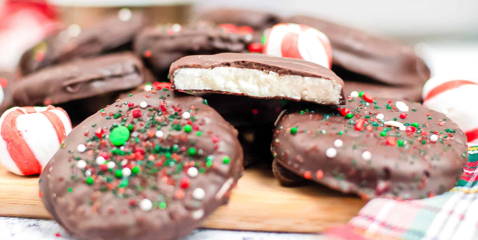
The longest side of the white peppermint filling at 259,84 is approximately 5.0 centimetres.
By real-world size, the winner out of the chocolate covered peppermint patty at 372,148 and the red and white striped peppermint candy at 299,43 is the chocolate covered peppermint patty.
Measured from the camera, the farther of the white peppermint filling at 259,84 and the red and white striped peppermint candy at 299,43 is the red and white striped peppermint candy.
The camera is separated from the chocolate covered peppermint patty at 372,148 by 14.4 centimetres.
